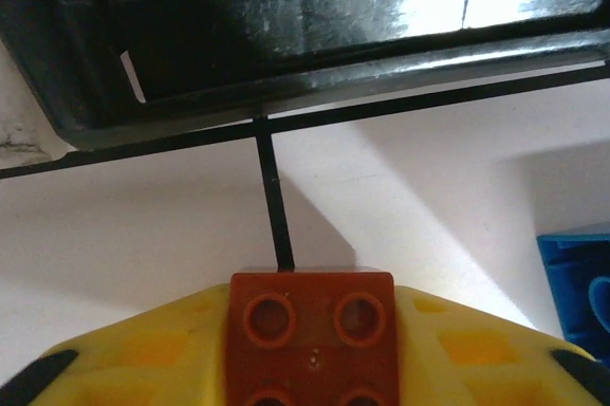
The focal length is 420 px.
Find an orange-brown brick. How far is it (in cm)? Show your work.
Location: (312, 328)
Endpoints: (225, 338), (396, 338)
Span in the image = 396 − 225 = 171 px
True span ≈ 3.1 cm
Depth = focal length × true span / span in the image = 420 × 3.1 / 171 = 7.6 cm
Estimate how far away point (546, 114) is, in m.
0.112
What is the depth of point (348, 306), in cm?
7.6
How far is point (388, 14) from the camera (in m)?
0.072
